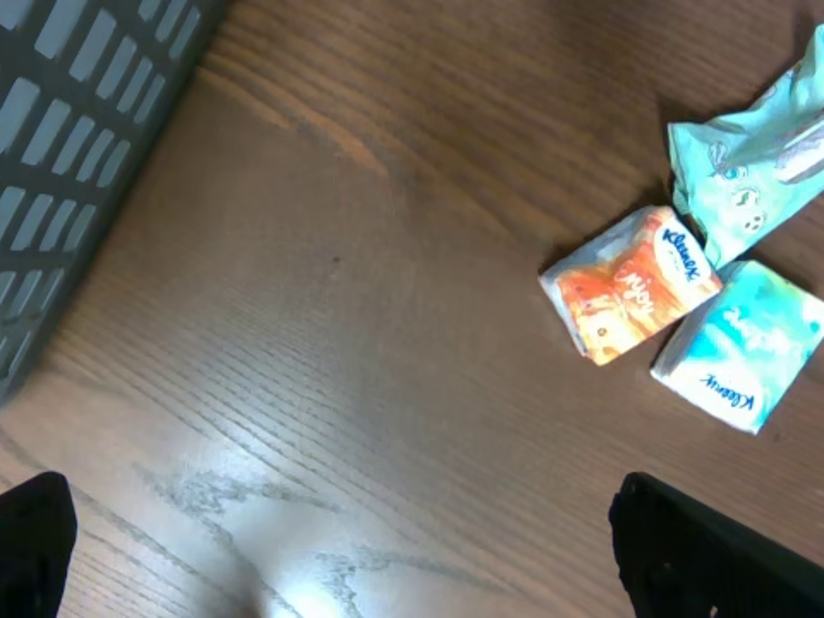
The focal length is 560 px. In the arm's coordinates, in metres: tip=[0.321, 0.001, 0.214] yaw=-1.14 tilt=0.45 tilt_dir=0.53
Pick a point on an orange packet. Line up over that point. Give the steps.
Orange packet: pixel (632, 282)
Going straight down, the gripper lands at: (352, 369)
Error right in the image: about 0.138 m
Error up in the image: about 0.049 m
Image right, in the arm's axes = (cos(yaw), sin(yaw)) = (cos(-1.14), sin(-1.14)) = (0.418, -0.909)
Image up, in the arm's axes = (-sin(yaw), cos(yaw)) = (0.909, 0.418)
Move = error right * image right + error up * image up = 0.138 * (0.418, -0.909) + 0.049 * (0.909, 0.418) = (0.102, -0.105) m
New position = tip + move = (0.321, 0.001) + (0.102, -0.105) = (0.423, -0.104) m
Distance to move = sqrt(0.102^2 + (-0.105)^2) = 0.146 m
Lined up before moving (within 0.02 m)? 0.146 >= 0.02, so no
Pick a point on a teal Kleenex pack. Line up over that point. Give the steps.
Teal Kleenex pack: pixel (742, 344)
Going straight down, the gripper lands at: (352, 369)
Error right in the image: about 0.194 m
Error up in the image: about 0.019 m
Image right, in the arm's axes = (cos(yaw), sin(yaw)) = (cos(-1.14), sin(-1.14)) = (0.418, -0.909)
Image up, in the arm's axes = (-sin(yaw), cos(yaw)) = (0.909, 0.418)
Move = error right * image right + error up * image up = 0.194 * (0.418, -0.909) + 0.019 * (0.909, 0.418) = (0.098, -0.168) m
New position = tip + move = (0.321, 0.001) + (0.098, -0.168) = (0.419, -0.167) m
Distance to move = sqrt(0.098^2 + (-0.168)^2) = 0.194 m
Lined up before moving (within 0.02 m)? 0.194 >= 0.02, so no
